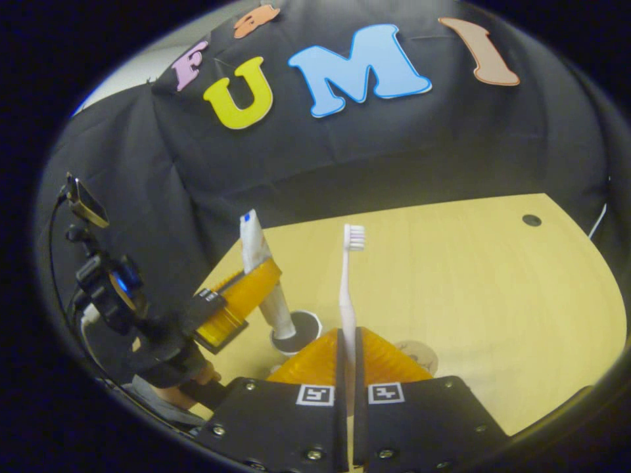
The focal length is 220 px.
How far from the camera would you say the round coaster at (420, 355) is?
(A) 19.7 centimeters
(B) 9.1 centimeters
A
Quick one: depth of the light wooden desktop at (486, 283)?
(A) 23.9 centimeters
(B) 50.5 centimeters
A
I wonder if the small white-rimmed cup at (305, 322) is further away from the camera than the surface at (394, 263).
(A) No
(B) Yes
A
